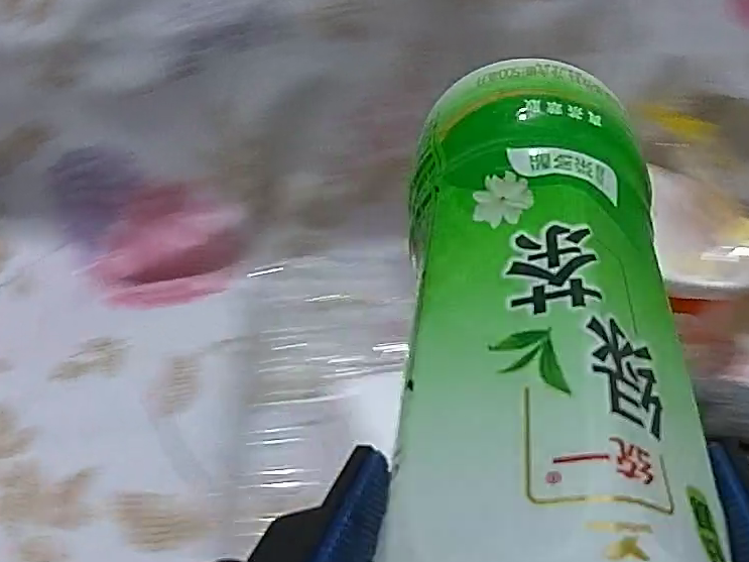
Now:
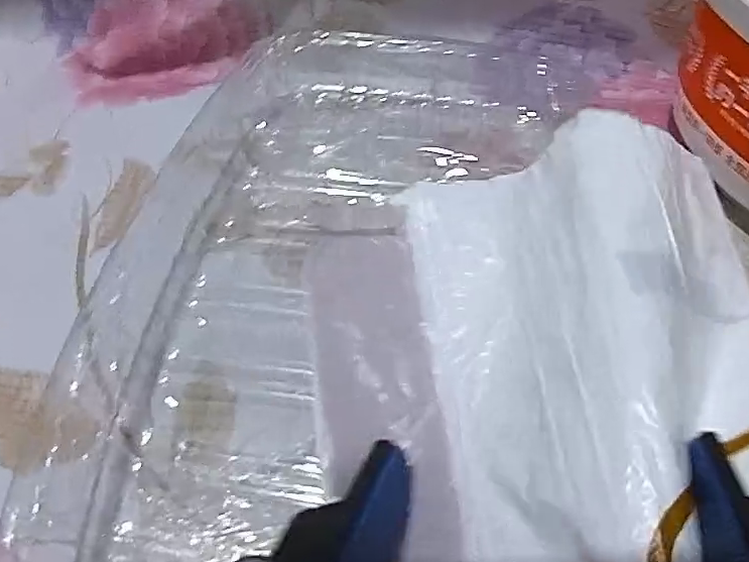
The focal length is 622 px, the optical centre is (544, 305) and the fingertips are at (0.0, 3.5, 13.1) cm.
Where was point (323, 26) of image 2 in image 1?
[289, 249]
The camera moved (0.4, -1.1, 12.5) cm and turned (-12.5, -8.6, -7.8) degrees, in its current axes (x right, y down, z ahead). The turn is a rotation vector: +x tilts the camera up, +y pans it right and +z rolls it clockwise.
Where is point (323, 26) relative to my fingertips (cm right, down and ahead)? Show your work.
Same point in image 1: (289, 249)
Lens distortion: too large to triangulate
Estimated depth ≈ 24.5 cm
Right of the camera ≈ -9.9 cm
Down from the camera ≈ -12.4 cm
Offset = (right, down, depth) - fingertips = (-9.9, -12.4, 24.5) - (0.0, 3.5, 13.1) = (-9.9, -15.9, 11.4) cm
Would the fingertips close on that exact spot? no
